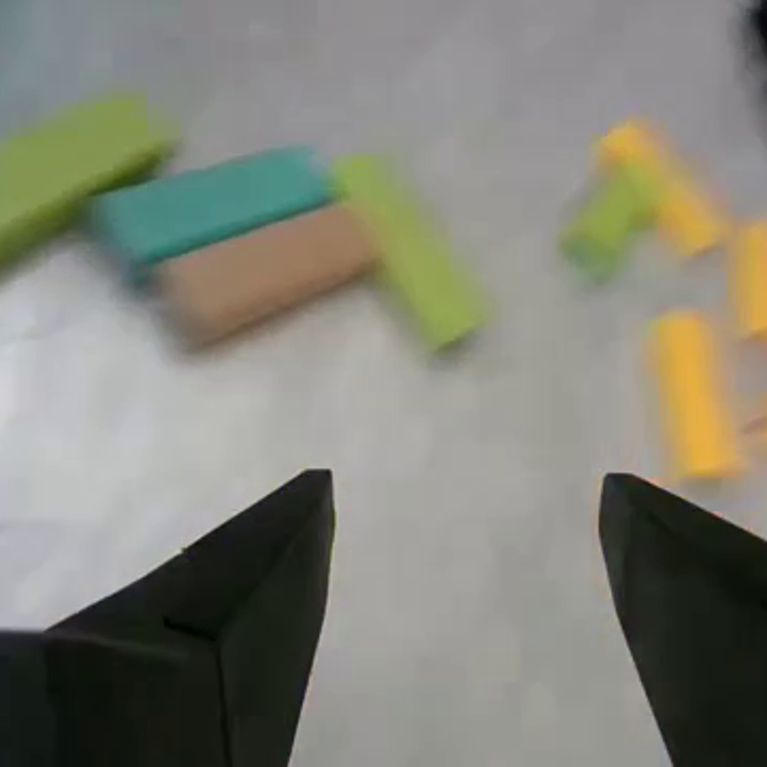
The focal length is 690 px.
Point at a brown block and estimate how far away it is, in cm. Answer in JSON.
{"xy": [260, 273], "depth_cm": 21.2}
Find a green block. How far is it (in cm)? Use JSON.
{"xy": [435, 288], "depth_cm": 24.5}
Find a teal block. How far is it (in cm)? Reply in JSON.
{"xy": [194, 209], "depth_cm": 20.9}
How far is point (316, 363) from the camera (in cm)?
22.6
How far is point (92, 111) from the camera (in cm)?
20.5
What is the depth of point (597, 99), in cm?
37.7
